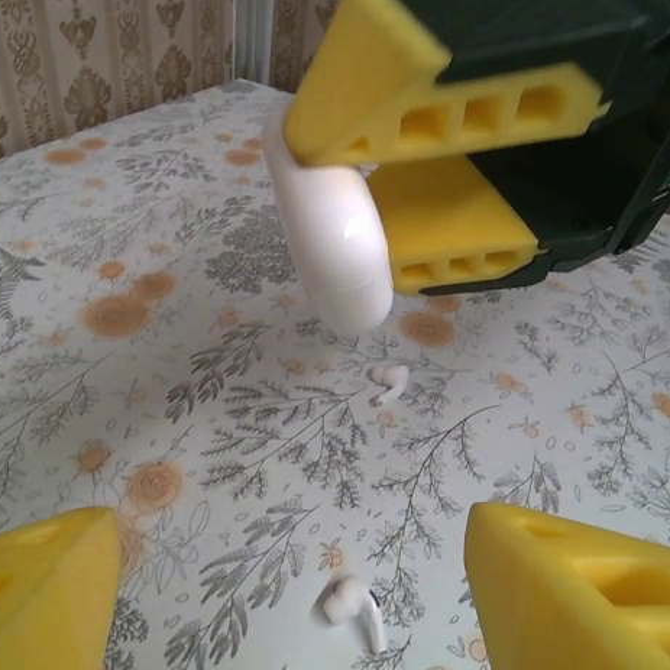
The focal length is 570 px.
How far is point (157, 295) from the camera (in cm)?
41.2
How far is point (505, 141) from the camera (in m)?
0.121
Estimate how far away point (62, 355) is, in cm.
35.8
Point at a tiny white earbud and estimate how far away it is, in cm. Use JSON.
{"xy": [352, 601], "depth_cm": 24.9}
